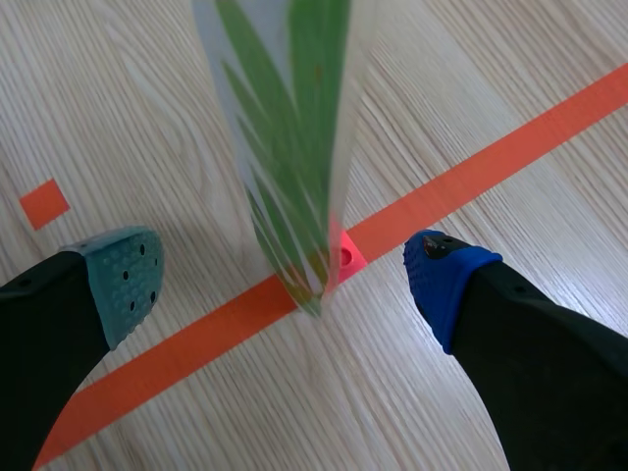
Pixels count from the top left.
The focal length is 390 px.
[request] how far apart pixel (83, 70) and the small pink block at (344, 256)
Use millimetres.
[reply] 181 mm
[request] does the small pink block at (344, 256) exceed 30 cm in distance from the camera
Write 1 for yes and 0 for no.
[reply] 0
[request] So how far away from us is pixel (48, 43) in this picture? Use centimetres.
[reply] 21.8 cm
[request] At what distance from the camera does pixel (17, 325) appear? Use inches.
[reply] 2.9 in
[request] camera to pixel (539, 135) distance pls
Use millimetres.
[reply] 212 mm
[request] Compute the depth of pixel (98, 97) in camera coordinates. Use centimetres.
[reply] 21.1 cm
